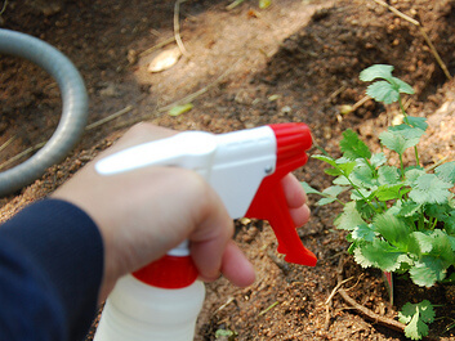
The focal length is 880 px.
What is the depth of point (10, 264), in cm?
39.6
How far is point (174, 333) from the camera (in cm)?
45.0
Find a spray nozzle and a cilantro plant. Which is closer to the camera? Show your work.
Spray nozzle: at (233, 183), depth ~ 45.0 cm
Cilantro plant: at (416, 209), depth ~ 58.6 cm
Depths: 45.0 < 58.6
Closer: spray nozzle
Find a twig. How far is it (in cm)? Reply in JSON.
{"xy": [401, 327], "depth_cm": 61.4}
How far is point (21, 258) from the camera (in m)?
0.40
